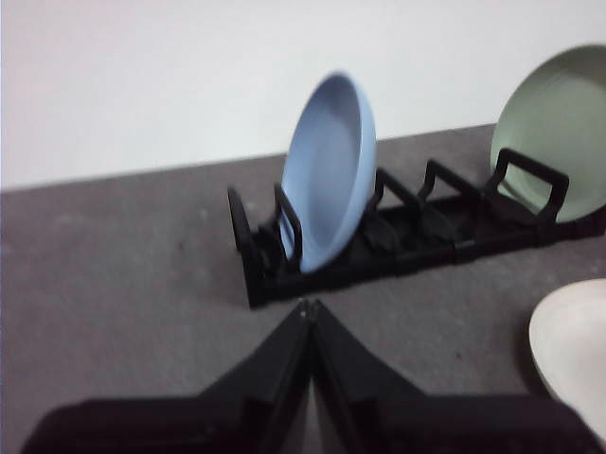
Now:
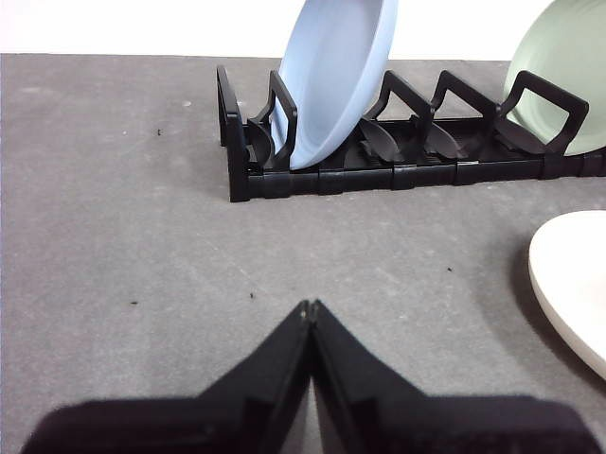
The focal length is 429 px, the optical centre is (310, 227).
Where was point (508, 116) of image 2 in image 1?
[499, 188]
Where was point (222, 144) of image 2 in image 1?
[238, 251]
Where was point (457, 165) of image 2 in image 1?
[454, 246]
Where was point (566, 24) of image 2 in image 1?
[537, 100]
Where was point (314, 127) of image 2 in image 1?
[320, 229]
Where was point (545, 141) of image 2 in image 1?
[536, 210]
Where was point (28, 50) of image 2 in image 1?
[59, 178]
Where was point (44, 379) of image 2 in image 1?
out of view
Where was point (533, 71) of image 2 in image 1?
[514, 147]
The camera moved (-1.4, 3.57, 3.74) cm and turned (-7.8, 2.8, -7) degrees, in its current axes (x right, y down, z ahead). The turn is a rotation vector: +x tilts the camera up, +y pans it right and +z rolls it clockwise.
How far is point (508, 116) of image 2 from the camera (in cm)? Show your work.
Match in image 1: (499, 188)
Lens distortion: small
Corrected for the turn = (499, 188) rotated by (7.8, -2.8, 7) degrees = (484, 152)
Shift in y = 152 - 116 = 36 px
Pixels from centre = 152 - 227 = -75 px
Depth = (focal length * move down - pixels from centre * move ahead) / shift = (429 * 3.57 - (-75) * 3.74) / 36 = (1531.53 - (-280.5)) / 36 = 1812.03 / 36 = 50.3 cm
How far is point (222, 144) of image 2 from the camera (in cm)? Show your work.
Match in image 1: (238, 251)
Lens distortion: small
Corrected for the turn = (238, 251) rotated by (7.8, -2.8, 7) degrees = (217, 182)
Shift in y = 182 - 144 = 38 px
Pixels from centre = 182 - 227 = -45 px
Depth = (focal length * move down - pixels from centre * move ahead) / shift = (429 * 3.57 - (-45) * 3.74) / 38 = (1531.53 - (-168.3)) / 38 = 1699.83 / 38 = 44.7 cm
